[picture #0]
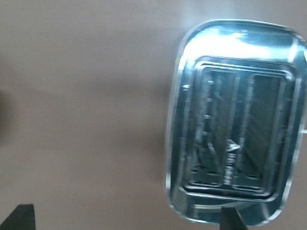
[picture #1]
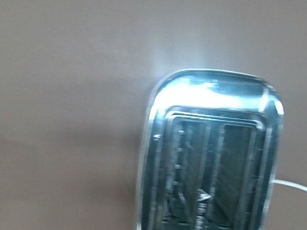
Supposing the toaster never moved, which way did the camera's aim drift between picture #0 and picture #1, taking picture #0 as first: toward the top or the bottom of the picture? The top
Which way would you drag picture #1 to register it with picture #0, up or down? Up
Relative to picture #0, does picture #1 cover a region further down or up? Up
